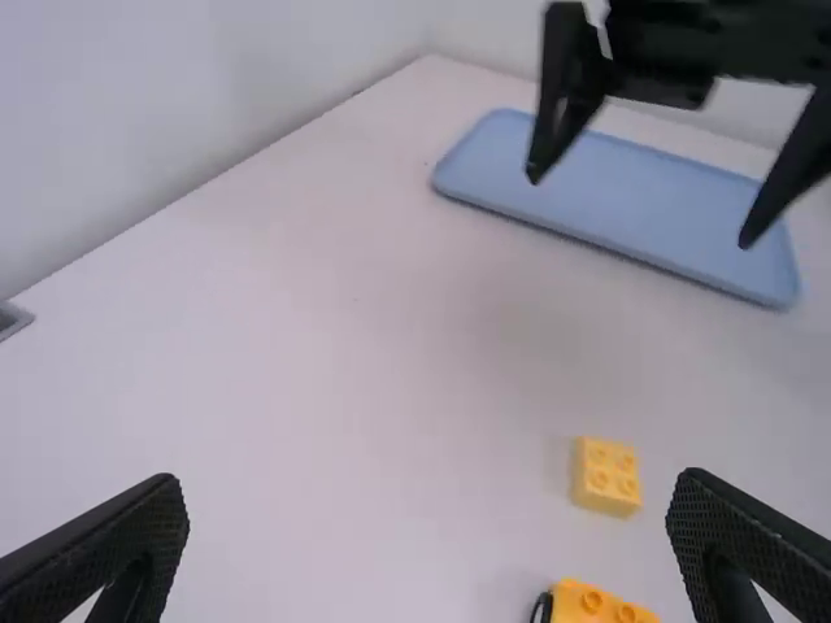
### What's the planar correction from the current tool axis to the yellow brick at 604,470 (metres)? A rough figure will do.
Move the gripper 0.10 metres right and 0.14 metres down.

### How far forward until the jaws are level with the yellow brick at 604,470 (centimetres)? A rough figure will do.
Something like 15 centimetres.

